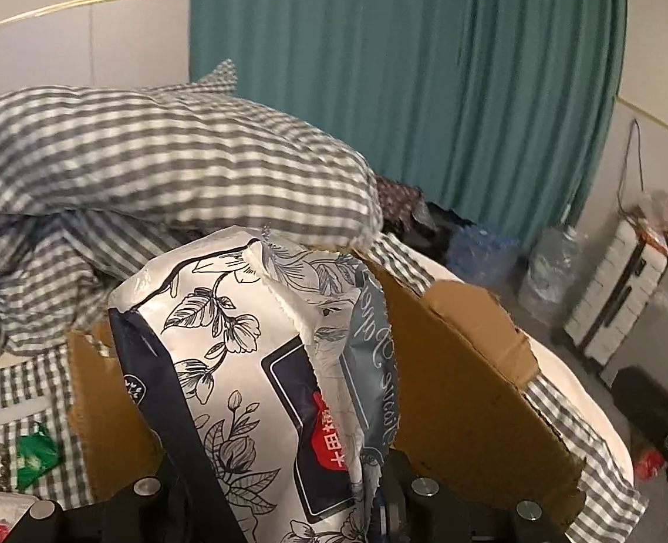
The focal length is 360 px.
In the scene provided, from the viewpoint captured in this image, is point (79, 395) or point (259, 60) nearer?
point (79, 395)

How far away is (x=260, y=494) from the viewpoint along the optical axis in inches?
2.82

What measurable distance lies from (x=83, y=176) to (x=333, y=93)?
155.1 centimetres

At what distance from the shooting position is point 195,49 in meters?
1.062

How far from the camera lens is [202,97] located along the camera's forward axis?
15.28 inches

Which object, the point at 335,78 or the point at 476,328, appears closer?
the point at 476,328

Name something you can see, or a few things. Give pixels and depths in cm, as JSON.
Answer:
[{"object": "white floral tissue pack", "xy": [264, 431], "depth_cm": 7.5}, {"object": "small plastic bag", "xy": [37, 456], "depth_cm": 22.4}, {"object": "bunched checked duvet", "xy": [94, 172], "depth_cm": 24.8}, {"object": "open cardboard box", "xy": [464, 395], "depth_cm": 24.5}]

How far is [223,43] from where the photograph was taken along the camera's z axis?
1.124m

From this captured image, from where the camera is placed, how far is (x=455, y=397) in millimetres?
253

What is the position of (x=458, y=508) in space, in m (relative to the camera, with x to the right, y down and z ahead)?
(0.031, 0.052, 0.067)

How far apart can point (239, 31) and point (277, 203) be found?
1.243 metres

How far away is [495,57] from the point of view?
1708mm

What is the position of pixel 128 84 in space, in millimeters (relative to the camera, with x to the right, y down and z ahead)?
(-643, -660, 953)

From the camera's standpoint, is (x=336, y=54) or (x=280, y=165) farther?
(x=336, y=54)

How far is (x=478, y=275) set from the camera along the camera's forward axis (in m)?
1.655

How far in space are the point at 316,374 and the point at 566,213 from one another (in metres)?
2.054

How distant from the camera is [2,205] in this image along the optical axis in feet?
0.822

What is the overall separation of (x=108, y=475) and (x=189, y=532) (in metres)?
0.136
